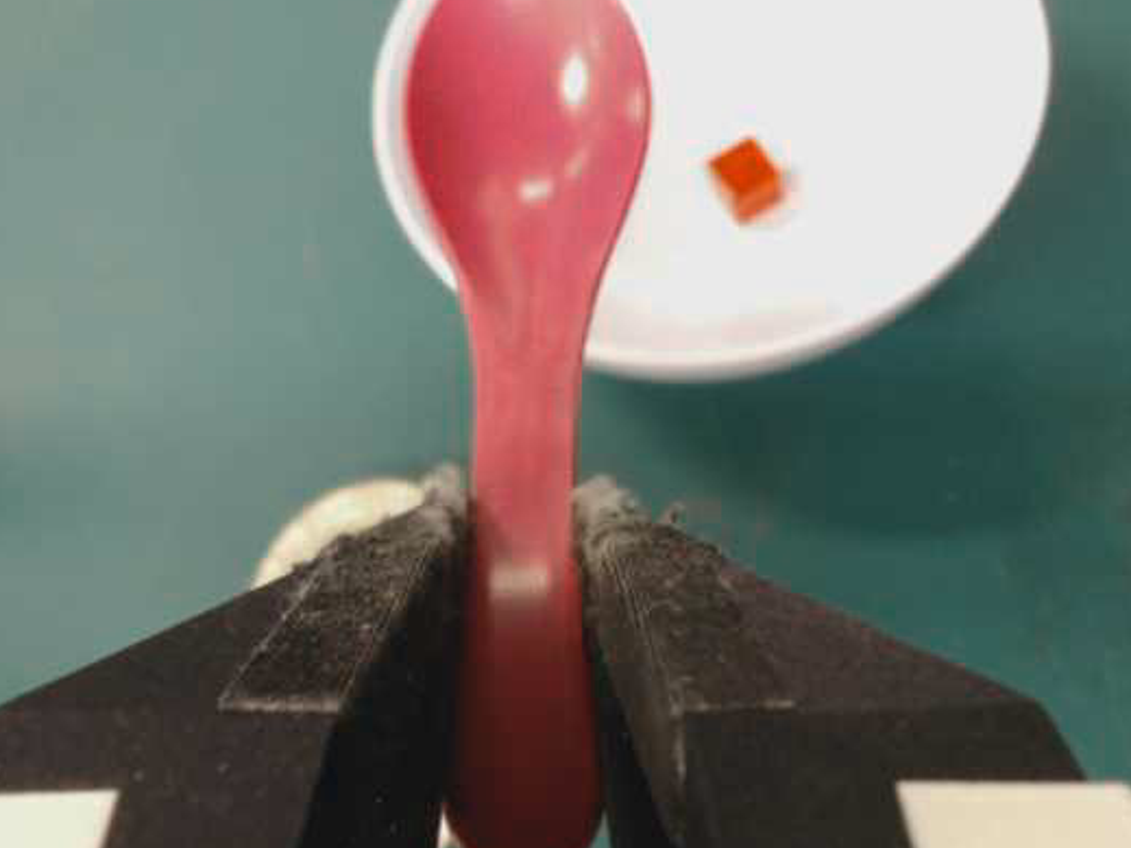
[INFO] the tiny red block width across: 1.7 cm
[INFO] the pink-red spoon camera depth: 17.0 cm
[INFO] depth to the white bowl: 35.8 cm
